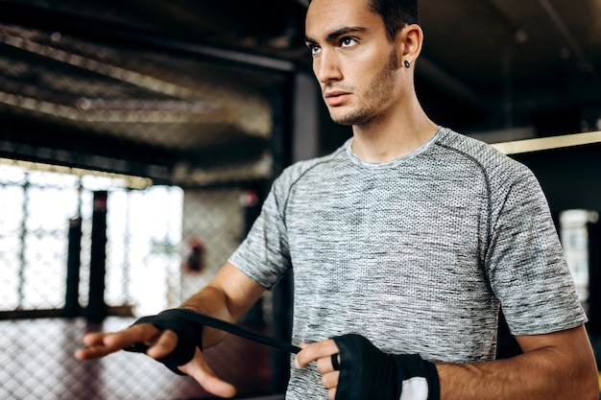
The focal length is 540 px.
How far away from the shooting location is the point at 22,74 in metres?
6.36

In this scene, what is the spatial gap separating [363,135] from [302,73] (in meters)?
1.10

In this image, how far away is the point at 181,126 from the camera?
8.55m

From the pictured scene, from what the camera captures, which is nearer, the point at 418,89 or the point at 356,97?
the point at 356,97

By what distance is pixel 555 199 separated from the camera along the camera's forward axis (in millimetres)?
6793

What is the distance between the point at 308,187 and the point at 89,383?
3437 millimetres

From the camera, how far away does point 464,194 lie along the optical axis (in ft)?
3.44

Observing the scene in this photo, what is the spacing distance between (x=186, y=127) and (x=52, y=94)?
2132 millimetres

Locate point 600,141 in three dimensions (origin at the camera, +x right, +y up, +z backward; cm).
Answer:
(275, 54, -491)

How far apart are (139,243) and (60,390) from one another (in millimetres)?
3750

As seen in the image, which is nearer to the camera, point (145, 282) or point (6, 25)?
point (6, 25)

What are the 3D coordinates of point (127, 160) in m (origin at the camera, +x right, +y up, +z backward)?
(-3.09, 0.70, -9.54)

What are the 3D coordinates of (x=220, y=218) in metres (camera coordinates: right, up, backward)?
(-1.50, -0.34, -10.01)

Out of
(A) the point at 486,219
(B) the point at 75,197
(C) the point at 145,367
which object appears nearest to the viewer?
(A) the point at 486,219

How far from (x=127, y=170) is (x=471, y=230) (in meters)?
9.50

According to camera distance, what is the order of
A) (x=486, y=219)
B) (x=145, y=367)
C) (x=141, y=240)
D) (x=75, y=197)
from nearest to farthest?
(x=486, y=219) < (x=145, y=367) < (x=75, y=197) < (x=141, y=240)

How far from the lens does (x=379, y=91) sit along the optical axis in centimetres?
112

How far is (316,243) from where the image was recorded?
1183 mm

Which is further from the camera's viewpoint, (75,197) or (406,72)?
(75,197)

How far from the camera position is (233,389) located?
842 millimetres

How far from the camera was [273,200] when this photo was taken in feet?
4.37

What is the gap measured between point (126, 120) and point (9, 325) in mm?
3504

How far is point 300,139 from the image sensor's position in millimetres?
2197
